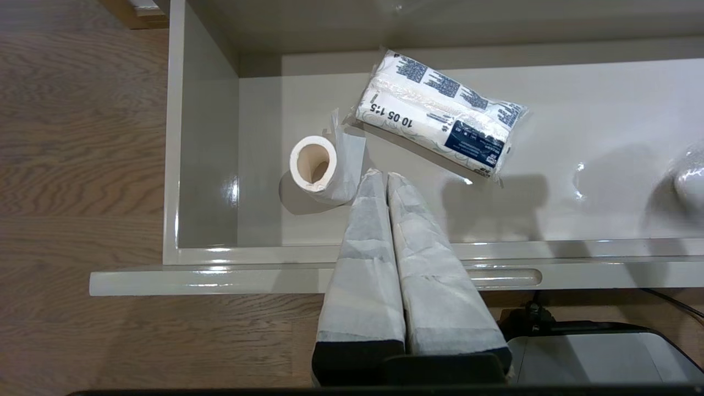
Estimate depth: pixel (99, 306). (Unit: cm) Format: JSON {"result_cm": 89.4}
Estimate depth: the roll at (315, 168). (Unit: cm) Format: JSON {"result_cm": 43.1}
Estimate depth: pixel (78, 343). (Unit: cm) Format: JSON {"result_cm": 90.5}
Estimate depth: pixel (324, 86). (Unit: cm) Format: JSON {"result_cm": 51.6}
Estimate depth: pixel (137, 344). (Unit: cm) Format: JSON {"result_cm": 89.4}
